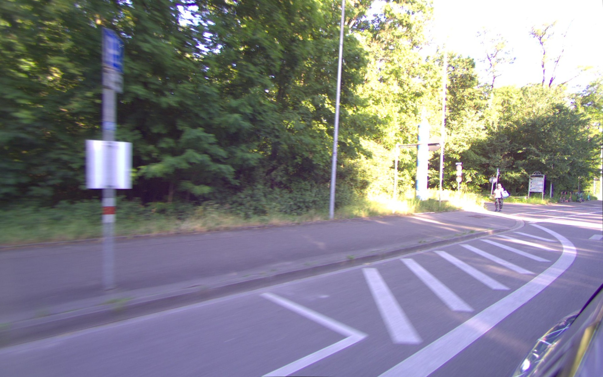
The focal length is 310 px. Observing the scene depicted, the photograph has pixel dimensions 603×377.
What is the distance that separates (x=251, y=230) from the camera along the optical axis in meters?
8.26

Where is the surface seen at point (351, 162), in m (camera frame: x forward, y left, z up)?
(17.25, -3.00, 1.17)

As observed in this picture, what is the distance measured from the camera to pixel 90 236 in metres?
6.45

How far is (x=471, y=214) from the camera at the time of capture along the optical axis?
1486 centimetres

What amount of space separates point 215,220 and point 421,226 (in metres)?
6.68

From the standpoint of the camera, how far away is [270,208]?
10.5 metres

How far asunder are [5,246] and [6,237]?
30cm

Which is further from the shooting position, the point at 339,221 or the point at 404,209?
the point at 404,209

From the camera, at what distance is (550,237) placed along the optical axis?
966 cm

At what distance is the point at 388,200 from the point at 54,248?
44.9 ft

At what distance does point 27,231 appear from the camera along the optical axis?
236 inches

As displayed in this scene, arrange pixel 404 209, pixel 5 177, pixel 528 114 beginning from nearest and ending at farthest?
pixel 5 177
pixel 404 209
pixel 528 114

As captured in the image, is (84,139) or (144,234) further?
(84,139)

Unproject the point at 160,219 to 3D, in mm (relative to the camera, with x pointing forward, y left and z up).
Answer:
(8637, 3799, -924)

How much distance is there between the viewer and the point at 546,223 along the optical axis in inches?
514

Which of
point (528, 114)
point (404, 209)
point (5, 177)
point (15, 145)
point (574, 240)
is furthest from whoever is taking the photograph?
point (528, 114)

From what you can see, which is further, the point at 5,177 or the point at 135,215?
the point at 135,215

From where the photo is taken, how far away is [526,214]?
1681 cm

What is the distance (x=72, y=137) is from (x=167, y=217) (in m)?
3.09

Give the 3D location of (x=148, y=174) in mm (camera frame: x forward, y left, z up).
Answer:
(7545, 3604, 249)

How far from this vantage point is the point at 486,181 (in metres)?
33.0

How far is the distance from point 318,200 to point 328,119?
342 cm

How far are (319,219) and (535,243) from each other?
6.10 metres
